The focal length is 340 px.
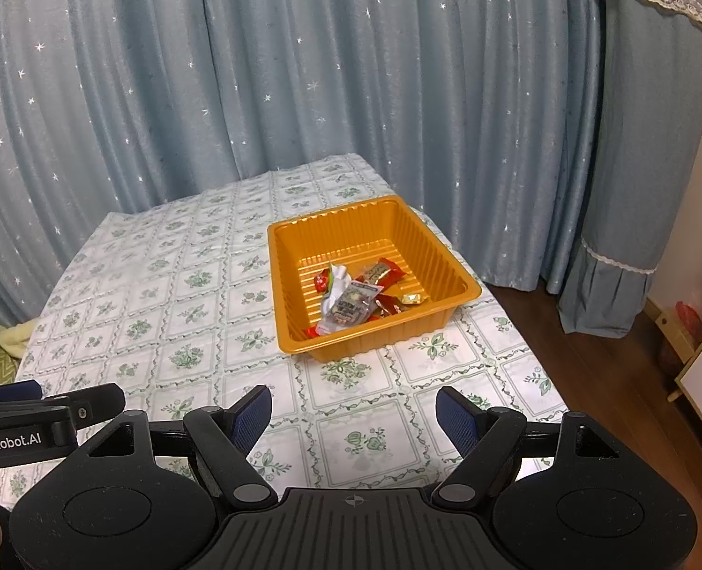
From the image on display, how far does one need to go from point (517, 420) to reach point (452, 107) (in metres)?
1.025

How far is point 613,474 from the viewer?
49 millimetres

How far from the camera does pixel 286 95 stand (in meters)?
0.868

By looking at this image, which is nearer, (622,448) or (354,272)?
(622,448)

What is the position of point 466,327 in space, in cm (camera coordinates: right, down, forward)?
(13.8, 4.9, 40.0)

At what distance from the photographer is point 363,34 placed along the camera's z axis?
0.807m

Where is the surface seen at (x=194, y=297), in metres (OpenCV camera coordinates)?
(-0.249, 0.017, 0.521)

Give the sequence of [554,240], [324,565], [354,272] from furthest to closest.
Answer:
[554,240] > [354,272] > [324,565]

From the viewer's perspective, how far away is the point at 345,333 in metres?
0.335

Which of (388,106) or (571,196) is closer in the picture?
(388,106)

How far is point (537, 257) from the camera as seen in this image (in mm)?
1363

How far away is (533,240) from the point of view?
51.92 inches

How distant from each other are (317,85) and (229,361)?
29.80 inches

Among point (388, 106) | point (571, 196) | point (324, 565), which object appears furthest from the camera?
point (571, 196)

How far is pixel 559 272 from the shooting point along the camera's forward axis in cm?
133.9

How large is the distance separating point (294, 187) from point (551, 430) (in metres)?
0.792

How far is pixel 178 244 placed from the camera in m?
0.670

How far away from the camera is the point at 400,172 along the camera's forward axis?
43.53 inches

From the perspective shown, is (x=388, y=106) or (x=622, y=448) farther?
(x=388, y=106)

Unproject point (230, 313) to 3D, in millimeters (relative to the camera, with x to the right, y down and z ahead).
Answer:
(-172, 39, 481)

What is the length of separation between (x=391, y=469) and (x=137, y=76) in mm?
1067

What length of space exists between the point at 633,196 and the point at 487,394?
1044mm

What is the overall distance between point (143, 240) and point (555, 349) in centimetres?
145.6
